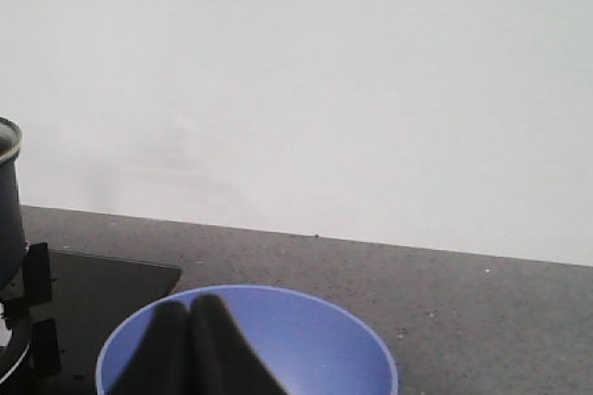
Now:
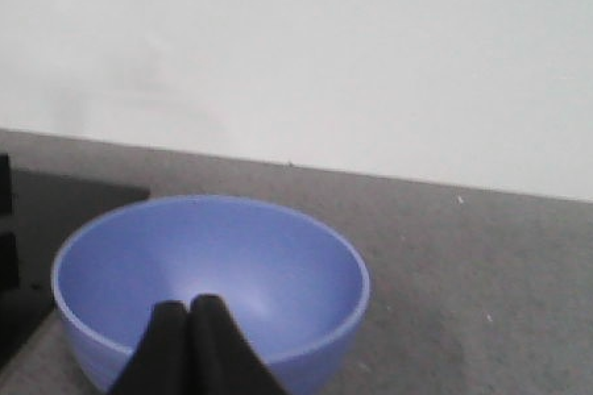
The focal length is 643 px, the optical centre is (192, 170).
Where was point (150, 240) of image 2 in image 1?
hidden
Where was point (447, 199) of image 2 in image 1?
[474, 271]
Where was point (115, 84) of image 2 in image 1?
[145, 162]
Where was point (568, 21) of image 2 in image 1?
[583, 98]
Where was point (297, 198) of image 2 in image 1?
[325, 273]
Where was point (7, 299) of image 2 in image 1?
[50, 390]
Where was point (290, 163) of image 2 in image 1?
[317, 235]
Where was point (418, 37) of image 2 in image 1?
[436, 115]
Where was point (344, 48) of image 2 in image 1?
[365, 125]
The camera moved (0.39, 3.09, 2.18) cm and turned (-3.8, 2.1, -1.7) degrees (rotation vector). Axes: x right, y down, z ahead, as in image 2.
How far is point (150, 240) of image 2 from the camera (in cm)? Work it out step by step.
Same point in image 1: hidden, so can't triangulate
Estimated depth ~ 37.0 cm
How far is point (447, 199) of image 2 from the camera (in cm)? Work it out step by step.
Same point in image 1: (474, 271)
Lens distortion: small
Without the rotation = (474, 271) rotated by (3.8, -2.1, 1.7) degrees = (442, 234)
Parallax in y = 234 - 199 = 35 px
Pixels from centre = 234 - 170 = 64 px
Depth = (focal length * move down - pixels from centre * move ahead) / parallax = (643 * 3.09 - 64 * 2.18) / 35 = (1986.87 - 139.52) / 35 = 1847.35 / 35 = 52.8 cm
